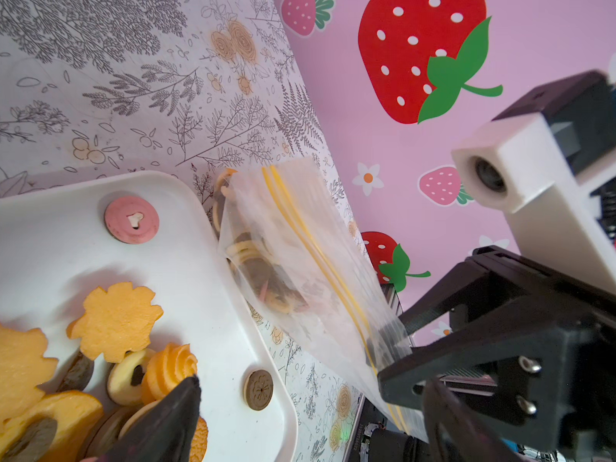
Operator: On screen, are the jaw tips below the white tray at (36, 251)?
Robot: yes
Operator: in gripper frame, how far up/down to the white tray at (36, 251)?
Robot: up 0.02 m
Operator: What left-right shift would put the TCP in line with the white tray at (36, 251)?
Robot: left 0.15 m
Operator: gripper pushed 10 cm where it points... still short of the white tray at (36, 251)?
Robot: no
